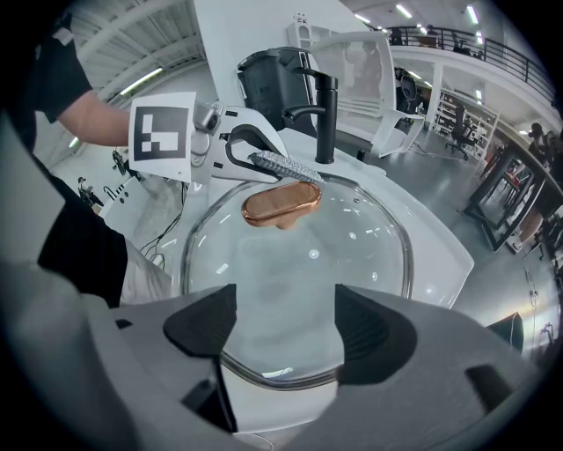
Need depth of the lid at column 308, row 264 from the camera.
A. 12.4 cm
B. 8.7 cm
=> A.
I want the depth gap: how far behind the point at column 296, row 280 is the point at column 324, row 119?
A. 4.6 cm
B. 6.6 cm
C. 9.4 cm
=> C.
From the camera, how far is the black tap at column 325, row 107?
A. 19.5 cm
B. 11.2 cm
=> A.
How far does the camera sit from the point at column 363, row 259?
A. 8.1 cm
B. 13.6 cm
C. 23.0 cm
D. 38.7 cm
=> B.
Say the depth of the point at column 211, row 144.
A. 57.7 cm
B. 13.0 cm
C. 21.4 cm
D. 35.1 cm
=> B.
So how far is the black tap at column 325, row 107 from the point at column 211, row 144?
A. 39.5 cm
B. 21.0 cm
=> B.
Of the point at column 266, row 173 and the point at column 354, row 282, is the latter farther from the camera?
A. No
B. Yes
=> A.
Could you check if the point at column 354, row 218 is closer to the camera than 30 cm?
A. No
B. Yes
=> B.
